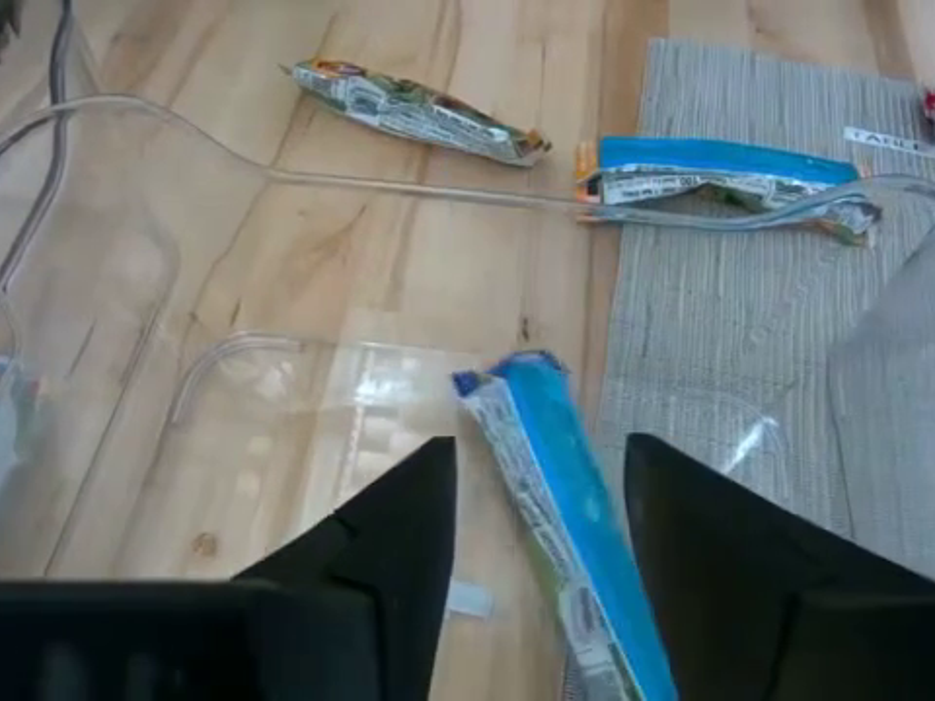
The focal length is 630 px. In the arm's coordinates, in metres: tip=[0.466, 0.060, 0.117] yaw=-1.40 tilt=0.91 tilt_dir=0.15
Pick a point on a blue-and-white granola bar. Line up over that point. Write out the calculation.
Blue-and-white granola bar: at (560, 511)
Going straight down, the gripper lands at: (511, 602)
Offset right in the picture ≈ 0.014 m
Offset up in the picture ≈ 0.023 m
Picture right, in the arm's axes = (cos(yaw), sin(yaw)) = (cos(-1.40), sin(-1.40)) = (0.170, -0.985)
Picture up, in the arm's axes = (-sin(yaw), cos(yaw)) = (0.985, 0.170)
Move = offset right × picture right + offset up × picture up = 0.014 × (0.170, -0.985) + 0.023 × (0.985, 0.170) = (0.025, -0.010) m
New position = tip + move = (0.466, 0.060) + (0.025, -0.010) = (0.491, 0.050) m
Distance to move = √(0.025² + (-0.010)²) = 0.027 m
Already lined up (within 0.02 m)? 0.027 ≥ 0.02, so no
